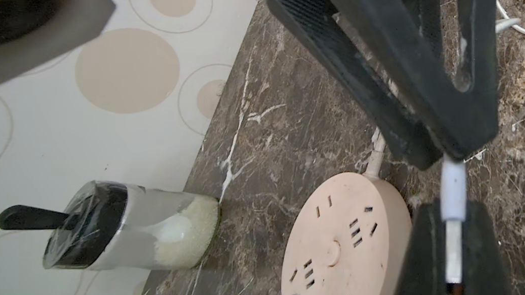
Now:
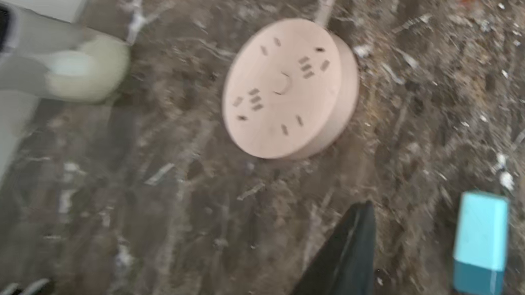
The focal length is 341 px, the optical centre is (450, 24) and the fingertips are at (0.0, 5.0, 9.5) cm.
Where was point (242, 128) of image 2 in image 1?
out of view
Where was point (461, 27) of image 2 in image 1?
[521, 164]
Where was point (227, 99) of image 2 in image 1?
[285, 272]
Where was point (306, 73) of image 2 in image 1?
[356, 240]
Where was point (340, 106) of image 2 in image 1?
[387, 284]
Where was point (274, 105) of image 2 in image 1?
[325, 282]
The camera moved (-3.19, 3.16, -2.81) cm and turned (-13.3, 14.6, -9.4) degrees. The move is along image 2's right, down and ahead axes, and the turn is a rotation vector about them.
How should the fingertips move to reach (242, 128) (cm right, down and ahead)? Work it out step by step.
Match in image 1: out of view, so can't triangulate
Estimated depth ≈ 25.4 cm
Right of the camera ≈ -15.5 cm
Down from the camera ≈ 7.3 cm
Offset = (right, down, depth) − fingertips = (-15.5, 7.3, 25.4) − (0.0, 5.0, 9.5) = (-15.5, 2.3, 15.9) cm
Between the fingers? no
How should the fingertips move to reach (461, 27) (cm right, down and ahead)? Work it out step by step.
Match in image 1: (521, 164)
Lens distortion: small, but non-square pixels can throw off triangulation
Estimated depth ≈ 27.3 cm
Right of the camera = (x − centre x) × depth ÷ focal length = (461 − 450) × 27.3 ÷ 341 = 0.9 cm
Down from the camera = (y − centre y) × depth ÷ focal length = (27 − 24) × 27.3 ÷ 341 = 0.2 cm
Offset = (right, down, depth) − fingertips = (0.9, 0.2, 27.3) − (0.0, 5.0, 9.5) = (0.9, -4.8, 17.8) cm
Between the fingers? no
